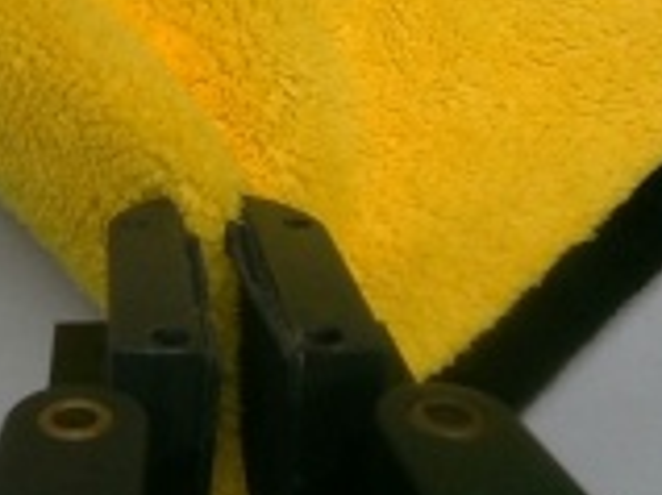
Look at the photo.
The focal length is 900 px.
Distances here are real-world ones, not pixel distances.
The distance from point <156, 51> to point <380, 235> is 1.4in.
The estimated depth of point <376, 230> from the camera is 4.4in.
Relative to the camera, point <464, 226> sits at a depth of 4.6in.
Of point <543, 205> and point <156, 131>, the one with the larger depth is point <543, 205>.
From the lens, point <156, 51> is about 4.1in away.
Of point <405, 418> and point <380, 235>, the more distant from the viewpoint is point <380, 235>.
